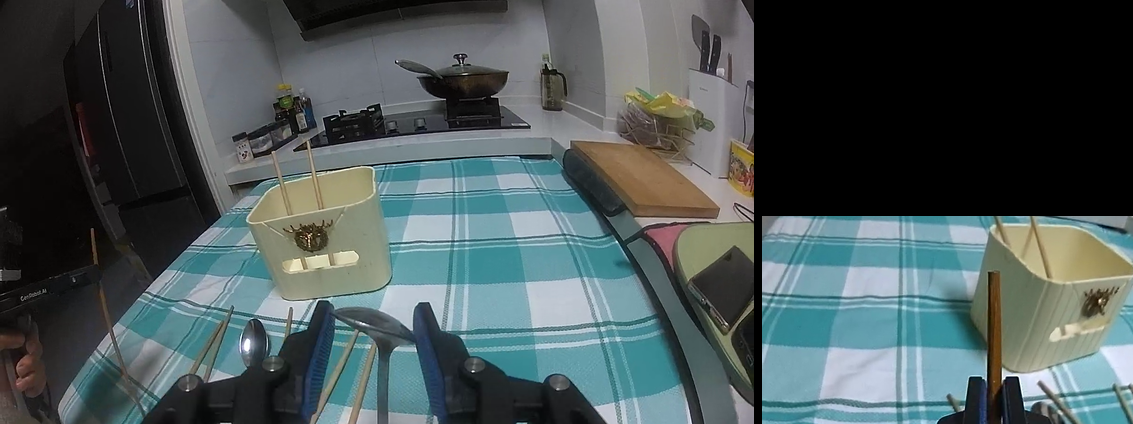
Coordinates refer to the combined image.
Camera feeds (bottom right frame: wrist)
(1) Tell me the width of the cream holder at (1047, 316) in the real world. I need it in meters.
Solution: 0.174 m
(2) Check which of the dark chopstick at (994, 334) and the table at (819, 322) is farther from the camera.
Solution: The table
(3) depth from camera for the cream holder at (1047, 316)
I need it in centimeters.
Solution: 32.8 cm
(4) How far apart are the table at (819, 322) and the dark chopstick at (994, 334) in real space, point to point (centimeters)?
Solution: 30.1 cm
